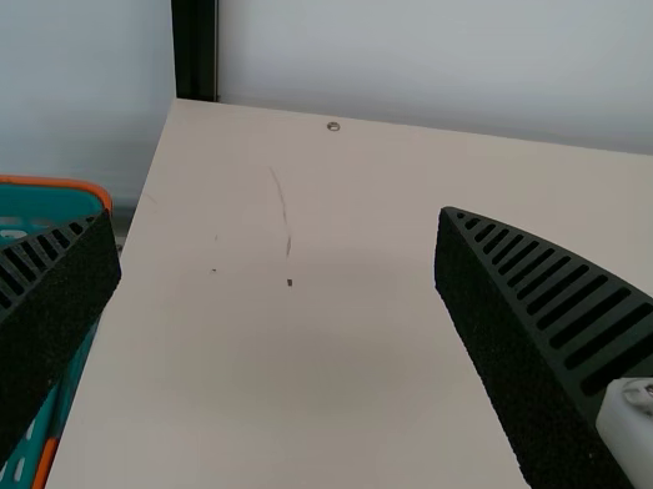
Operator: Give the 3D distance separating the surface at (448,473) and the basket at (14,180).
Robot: Roughly 45.0 cm.
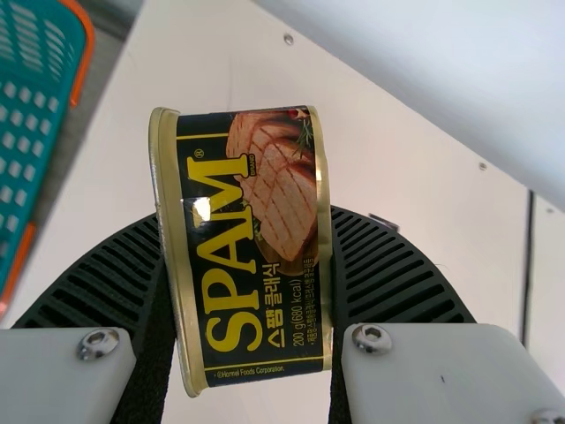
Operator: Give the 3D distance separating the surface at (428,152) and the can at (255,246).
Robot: Roughly 55.0 cm.
